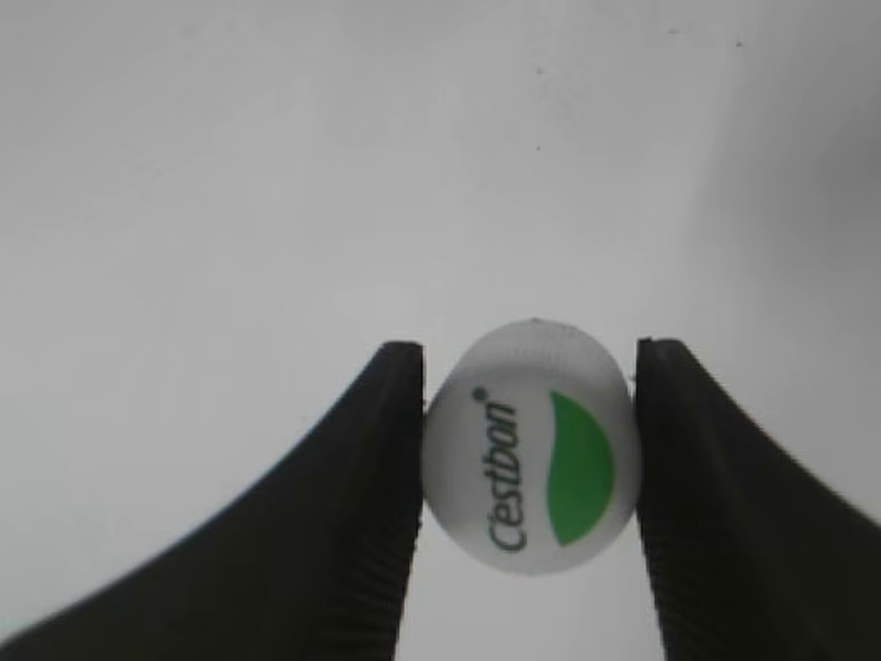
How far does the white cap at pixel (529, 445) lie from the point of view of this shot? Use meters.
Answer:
0.104 m
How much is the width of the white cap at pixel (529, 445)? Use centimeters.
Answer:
2.8 cm
